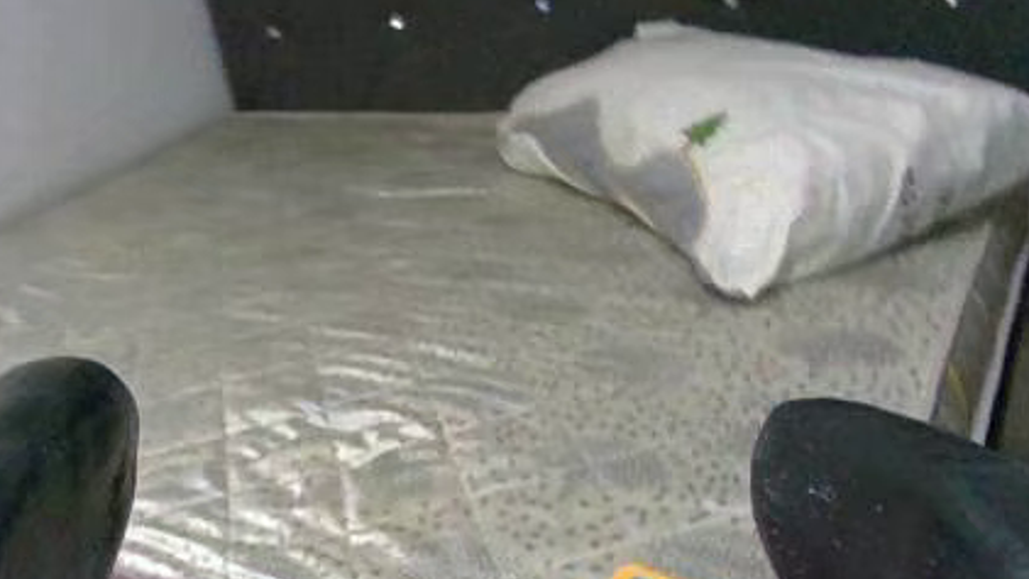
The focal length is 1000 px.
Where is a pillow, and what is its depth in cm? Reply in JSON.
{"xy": [783, 164], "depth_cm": 92.8}
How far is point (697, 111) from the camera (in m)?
1.030
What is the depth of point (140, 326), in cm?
112.1
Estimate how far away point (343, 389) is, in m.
0.914
